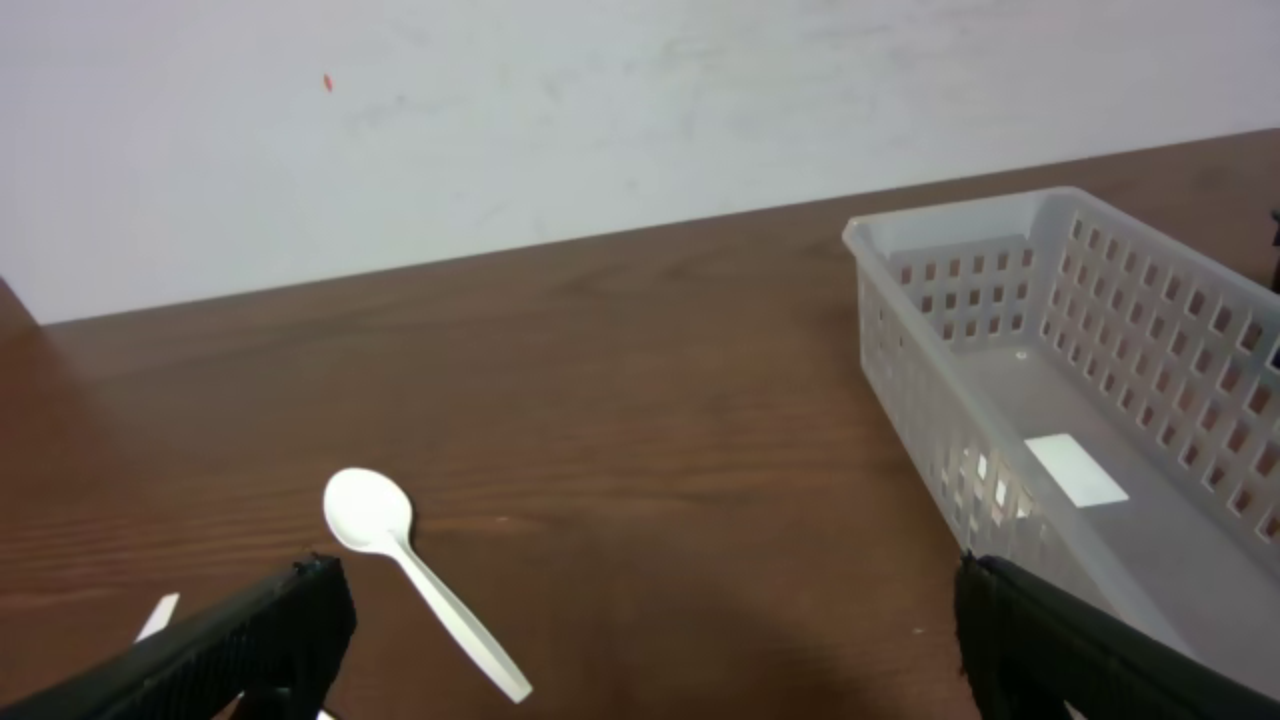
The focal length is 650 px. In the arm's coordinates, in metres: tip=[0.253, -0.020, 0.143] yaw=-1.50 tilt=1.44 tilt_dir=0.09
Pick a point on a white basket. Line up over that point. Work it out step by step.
White basket: at (1051, 323)
Where the gripper would land: below the picture
Error right in the picture ≈ 0.211 m
Error up in the picture ≈ 0.251 m
Picture right, in the arm's axes = (cos(yaw), sin(yaw)) = (cos(-1.50), sin(-1.50)) = (0.071, -0.997)
Picture up, in the arm's axes = (-sin(yaw), cos(yaw)) = (0.997, 0.071)
Move = error right × picture right + error up × picture up = 0.211 × (0.071, -0.997) + 0.251 × (0.997, 0.071) = (0.265, -0.193) m
New position = tip + move = (0.253, -0.020) + (0.265, -0.193) = (0.518, -0.213) m
Length of the move = √(0.265² + (-0.193)²) = 0.328 m
Already lined up (within 0.02 m)? 0.328 ≥ 0.02, so no
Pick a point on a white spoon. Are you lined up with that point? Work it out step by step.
White spoon: at (367, 501)
Where the gripper would land: below the picture
Error right in the picture ≈ -0.164 m
Error up in the picture ≈ 0.177 m
Picture right, in the arm's axes = (cos(yaw), sin(yaw)) = (cos(-1.50), sin(-1.50)) = (0.071, -0.997)
Picture up, in the arm's axes = (-sin(yaw), cos(yaw)) = (0.997, 0.071)
Move = error right × picture right + error up × picture up = -0.164 × (0.071, -0.997) + 0.177 × (0.997, 0.071) = (0.165, 0.176) m
New position = tip + move = (0.253, -0.020) + (0.165, 0.176) = (0.418, 0.156) m
Length of the move = √(0.165² + 0.176²) = 0.241 m
Lined up (within 0.02 m)? 0.241 ≥ 0.02, so no
